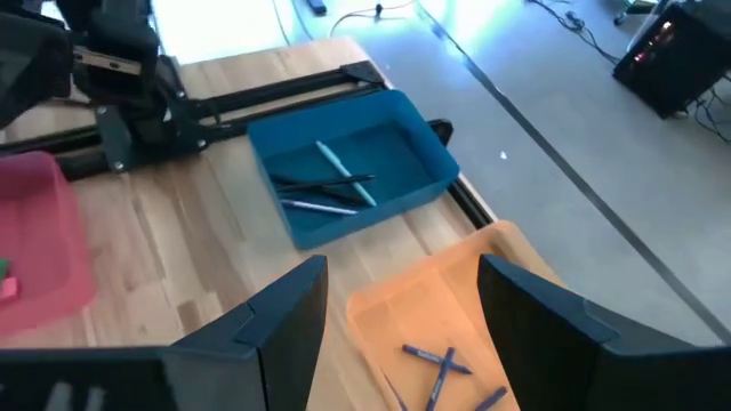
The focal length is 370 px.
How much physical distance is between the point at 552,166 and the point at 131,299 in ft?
6.439

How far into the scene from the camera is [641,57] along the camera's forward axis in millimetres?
2361

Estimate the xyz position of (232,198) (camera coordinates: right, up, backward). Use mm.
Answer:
(-196, 11, -515)

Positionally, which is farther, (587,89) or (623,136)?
(587,89)

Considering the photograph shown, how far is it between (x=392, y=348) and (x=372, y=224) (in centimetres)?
17.0

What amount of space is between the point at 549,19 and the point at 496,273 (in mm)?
3326

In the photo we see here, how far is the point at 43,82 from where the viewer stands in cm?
24.3

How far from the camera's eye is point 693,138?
2286 mm

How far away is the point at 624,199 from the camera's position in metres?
1.892

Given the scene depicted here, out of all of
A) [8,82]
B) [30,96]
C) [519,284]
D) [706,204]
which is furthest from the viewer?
[706,204]

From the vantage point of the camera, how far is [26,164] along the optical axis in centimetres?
42.6

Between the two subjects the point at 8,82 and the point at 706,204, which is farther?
the point at 706,204

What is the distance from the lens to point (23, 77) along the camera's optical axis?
0.225 m

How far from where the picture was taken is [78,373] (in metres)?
0.036

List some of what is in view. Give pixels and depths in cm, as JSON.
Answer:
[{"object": "orange bin", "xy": [458, 308], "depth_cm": 48.7}]

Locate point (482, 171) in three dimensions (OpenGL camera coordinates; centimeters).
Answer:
(53.6, 16.6, -181.4)

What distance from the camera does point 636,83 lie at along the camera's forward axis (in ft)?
7.958

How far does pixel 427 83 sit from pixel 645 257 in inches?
55.32
